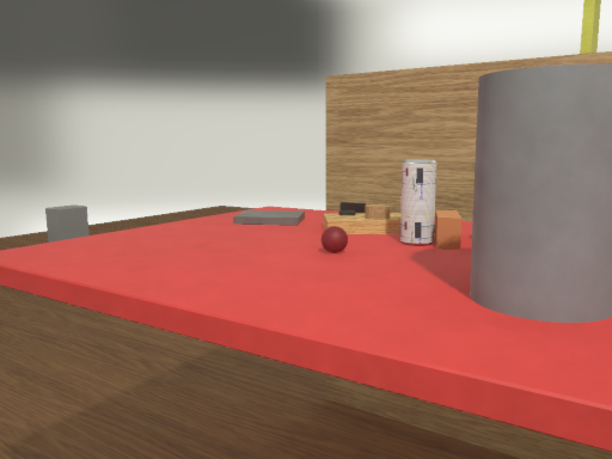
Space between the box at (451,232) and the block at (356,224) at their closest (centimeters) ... 5.1
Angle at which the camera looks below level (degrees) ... 9
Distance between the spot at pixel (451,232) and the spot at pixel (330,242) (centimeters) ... 19.0
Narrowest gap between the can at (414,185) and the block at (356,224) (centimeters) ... 6.4
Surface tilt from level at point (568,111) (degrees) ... 90
